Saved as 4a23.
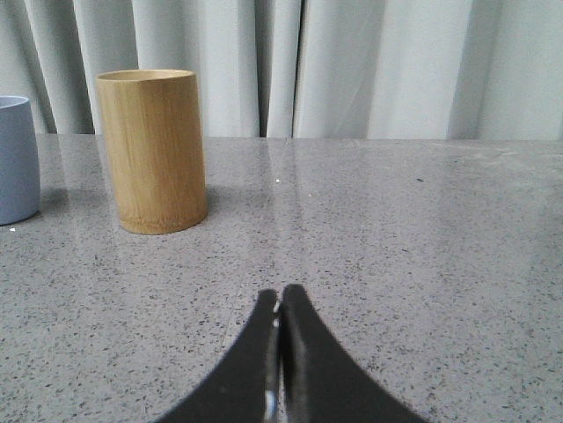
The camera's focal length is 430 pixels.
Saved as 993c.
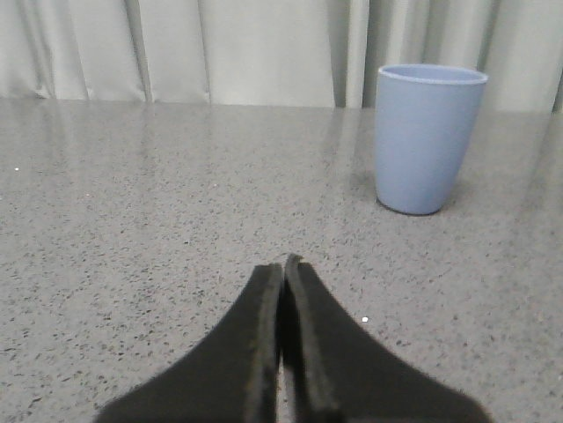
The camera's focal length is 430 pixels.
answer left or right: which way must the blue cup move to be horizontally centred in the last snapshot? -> Left.
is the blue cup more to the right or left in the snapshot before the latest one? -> Left.
